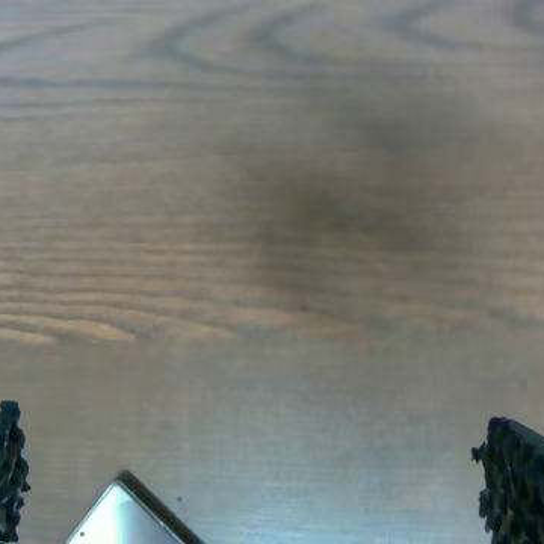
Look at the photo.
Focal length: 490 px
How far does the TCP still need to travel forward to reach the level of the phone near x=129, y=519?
About 137mm.

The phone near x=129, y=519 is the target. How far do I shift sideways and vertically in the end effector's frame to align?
Left: 85mm and down: 203mm.

